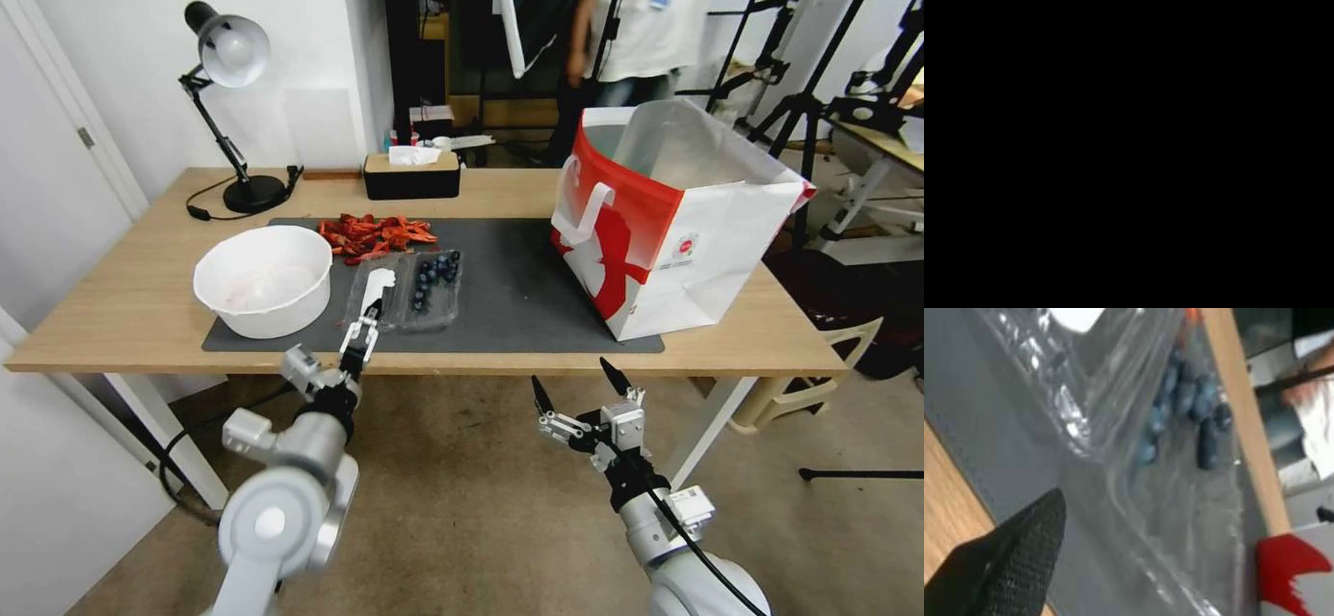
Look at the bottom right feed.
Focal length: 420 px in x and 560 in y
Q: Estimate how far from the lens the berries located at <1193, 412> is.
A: The camera is 35 cm from the berries located at <1193, 412>.
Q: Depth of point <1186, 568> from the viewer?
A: 31 cm.
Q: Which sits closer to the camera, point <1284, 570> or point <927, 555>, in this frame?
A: Looks like point <927, 555>.
